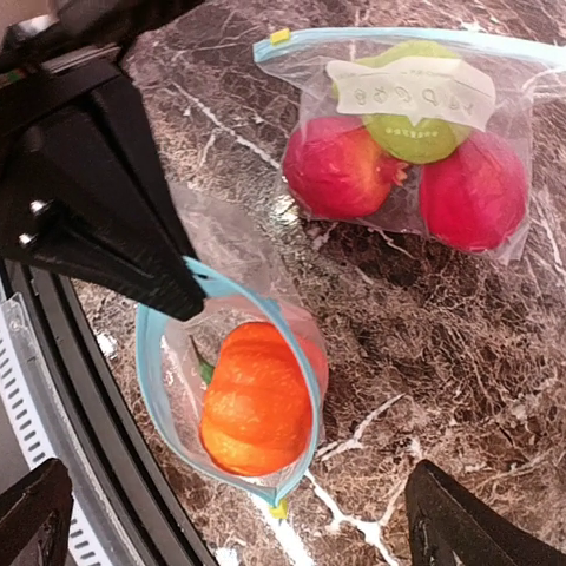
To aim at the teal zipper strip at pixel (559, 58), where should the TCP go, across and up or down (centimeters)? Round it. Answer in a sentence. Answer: In its own frame, the gripper should go toward the teal zipper strip at pixel (559, 58) by 19 centimetres to the right and 14 centimetres up.
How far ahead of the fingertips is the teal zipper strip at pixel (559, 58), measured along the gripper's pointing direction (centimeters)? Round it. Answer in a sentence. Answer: Projected onto the approach axis, the distance from the fingertips to the teal zipper strip at pixel (559, 58) comes to 14 centimetres.
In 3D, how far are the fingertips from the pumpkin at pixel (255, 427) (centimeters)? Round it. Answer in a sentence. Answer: Distance from the claw tips to the pumpkin at pixel (255, 427) is estimated at 7 centimetres.
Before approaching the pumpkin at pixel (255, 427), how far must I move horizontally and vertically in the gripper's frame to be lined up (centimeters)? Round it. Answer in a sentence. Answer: The in-plane displacement from the gripper axis to the pumpkin at pixel (255, 427) amounts to 1 centimetre to the right and 4 centimetres down.
